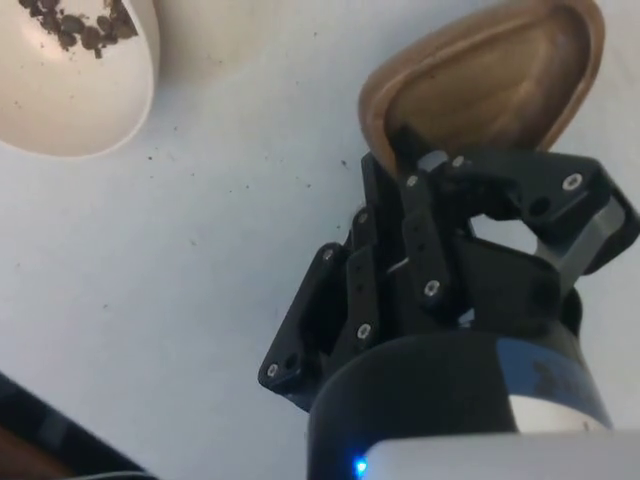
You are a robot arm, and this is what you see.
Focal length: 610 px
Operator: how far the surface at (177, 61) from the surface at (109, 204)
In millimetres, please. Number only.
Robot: 123
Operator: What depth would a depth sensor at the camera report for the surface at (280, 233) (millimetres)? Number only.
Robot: 391
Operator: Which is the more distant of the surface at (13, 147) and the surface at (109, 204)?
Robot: surface at (109, 204)
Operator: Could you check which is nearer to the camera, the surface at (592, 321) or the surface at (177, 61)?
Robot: surface at (177, 61)
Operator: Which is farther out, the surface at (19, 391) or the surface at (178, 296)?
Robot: surface at (19, 391)
